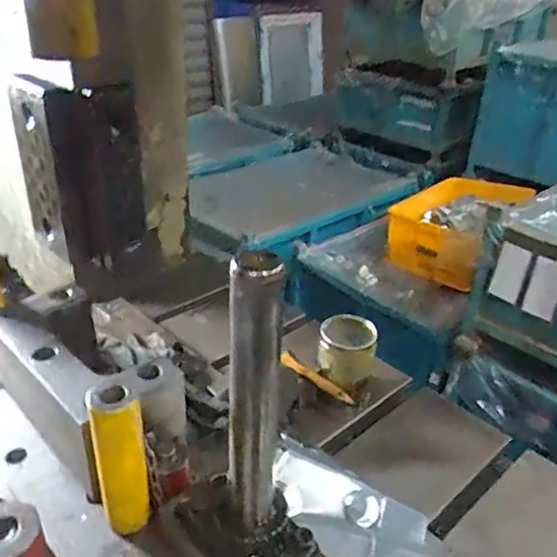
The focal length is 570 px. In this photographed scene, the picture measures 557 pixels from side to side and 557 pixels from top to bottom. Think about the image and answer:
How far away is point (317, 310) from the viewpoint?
2224 millimetres

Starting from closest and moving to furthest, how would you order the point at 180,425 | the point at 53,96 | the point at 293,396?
the point at 53,96, the point at 180,425, the point at 293,396

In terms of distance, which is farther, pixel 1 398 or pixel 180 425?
pixel 1 398

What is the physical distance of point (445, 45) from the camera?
2.615 m

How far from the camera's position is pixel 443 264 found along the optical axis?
1917 mm

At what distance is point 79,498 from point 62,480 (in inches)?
1.07

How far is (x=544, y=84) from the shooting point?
2433mm

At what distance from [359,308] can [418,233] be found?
345 mm

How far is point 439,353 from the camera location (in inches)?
74.60

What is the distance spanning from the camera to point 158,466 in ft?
1.627

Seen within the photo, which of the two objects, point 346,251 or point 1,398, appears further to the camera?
point 346,251

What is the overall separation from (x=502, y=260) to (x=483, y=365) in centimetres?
31.3

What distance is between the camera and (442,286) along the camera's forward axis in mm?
2103

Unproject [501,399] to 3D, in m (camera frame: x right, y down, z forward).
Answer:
(0.650, 0.354, 1.670)

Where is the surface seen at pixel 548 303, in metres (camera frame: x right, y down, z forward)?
(0.718, 0.066, 1.525)

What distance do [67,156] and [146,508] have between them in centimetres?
30.0

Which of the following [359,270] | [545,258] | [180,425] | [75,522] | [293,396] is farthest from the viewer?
[359,270]

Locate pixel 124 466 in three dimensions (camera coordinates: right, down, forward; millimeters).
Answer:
(-122, 149, 456)

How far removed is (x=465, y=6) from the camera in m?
2.532

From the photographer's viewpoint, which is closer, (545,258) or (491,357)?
(545,258)

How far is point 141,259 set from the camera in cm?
110.3

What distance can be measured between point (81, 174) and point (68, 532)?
304mm

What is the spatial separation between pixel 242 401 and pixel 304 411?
0.477m
